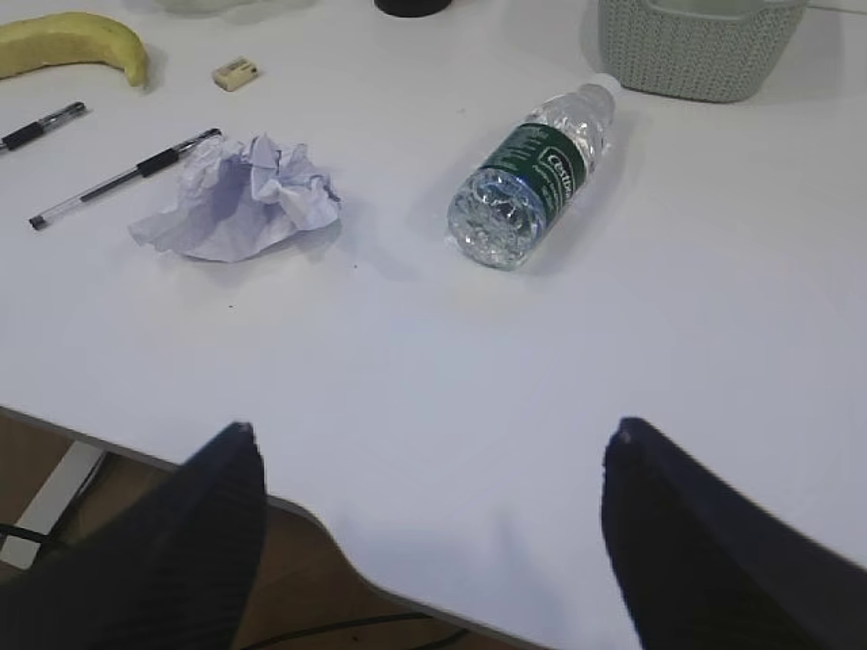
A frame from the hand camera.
The bottle @ [516, 195] and the paper @ [239, 199] sit about 18.3 cm from each other.
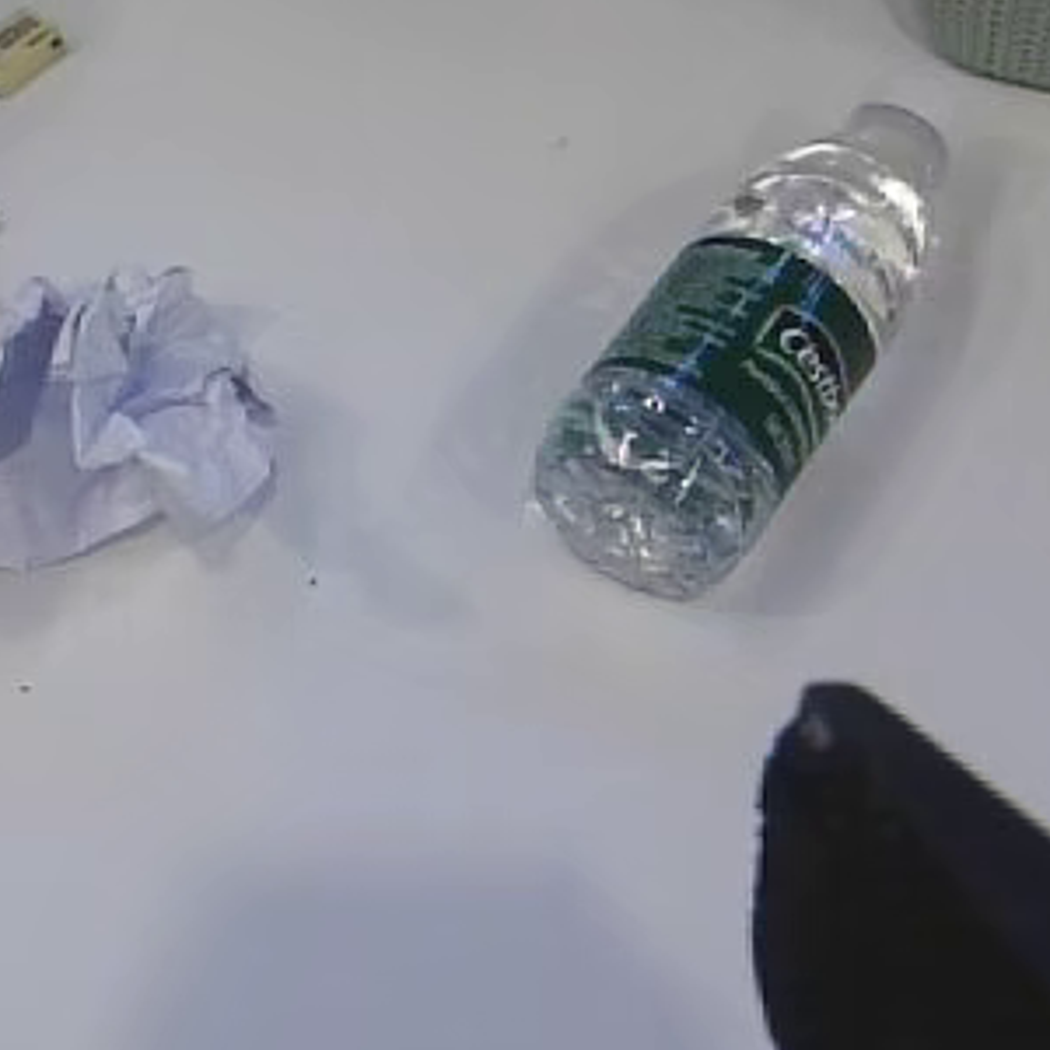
The paper @ [5, 425] and the bottle @ [712, 400] sit about 18.9 cm from each other.
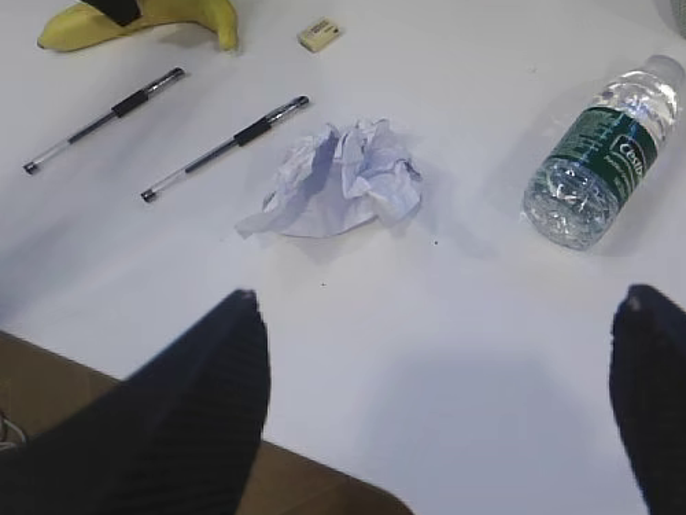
The paper @ [331, 203] and the white cap @ [666, 67] sit about 26.4 cm from each other.
